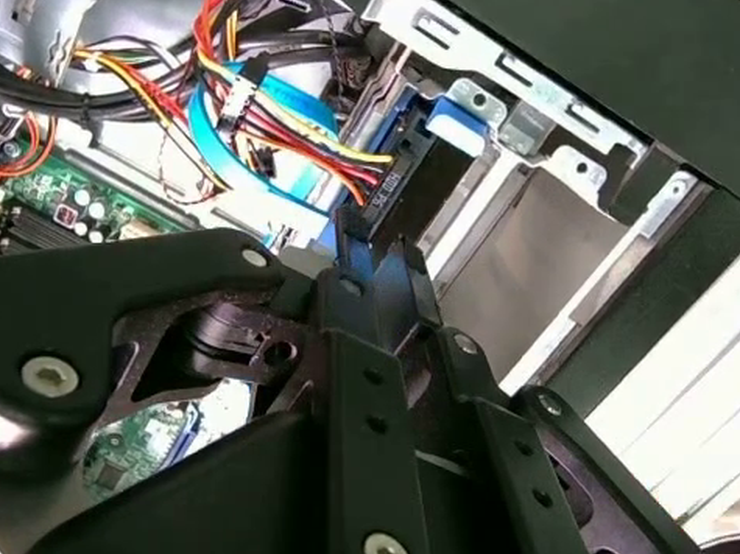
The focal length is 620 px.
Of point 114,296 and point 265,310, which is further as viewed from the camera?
point 265,310

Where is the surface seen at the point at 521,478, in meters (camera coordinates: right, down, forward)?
(0.022, 0.029, 0.089)

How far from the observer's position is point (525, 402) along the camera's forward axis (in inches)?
4.86

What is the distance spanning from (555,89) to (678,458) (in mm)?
348

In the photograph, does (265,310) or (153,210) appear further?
(153,210)

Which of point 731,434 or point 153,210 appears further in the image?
point 731,434

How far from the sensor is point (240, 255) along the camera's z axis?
0.110m

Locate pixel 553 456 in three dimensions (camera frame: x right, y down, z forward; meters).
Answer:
(0.034, 0.034, 0.117)

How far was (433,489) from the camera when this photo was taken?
89mm

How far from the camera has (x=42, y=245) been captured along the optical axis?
1.074 feet

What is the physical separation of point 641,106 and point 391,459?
123 mm

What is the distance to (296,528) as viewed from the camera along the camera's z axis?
7.2 cm

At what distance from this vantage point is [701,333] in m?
0.384

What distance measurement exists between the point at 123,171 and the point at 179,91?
3.59 inches

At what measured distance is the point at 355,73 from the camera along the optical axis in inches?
11.04

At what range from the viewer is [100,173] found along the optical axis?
0.326 metres

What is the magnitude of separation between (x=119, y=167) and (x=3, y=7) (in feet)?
0.315

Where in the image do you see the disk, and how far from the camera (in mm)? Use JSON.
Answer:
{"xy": [410, 195], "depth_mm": 187}
